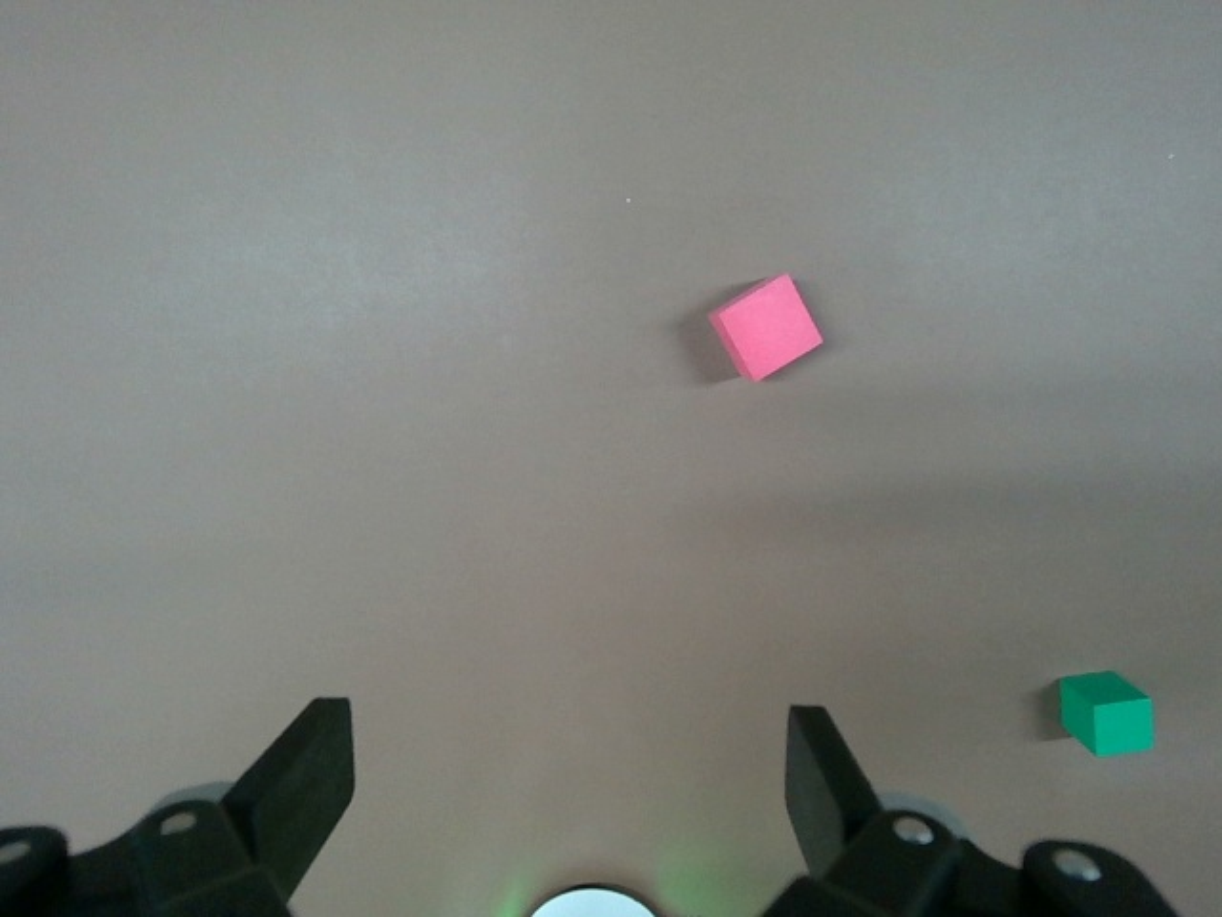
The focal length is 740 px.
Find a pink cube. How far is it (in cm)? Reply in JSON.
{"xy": [766, 325], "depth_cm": 55.5}
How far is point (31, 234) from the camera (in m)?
0.597
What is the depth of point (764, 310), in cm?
55.3
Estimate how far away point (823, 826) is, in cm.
12.5
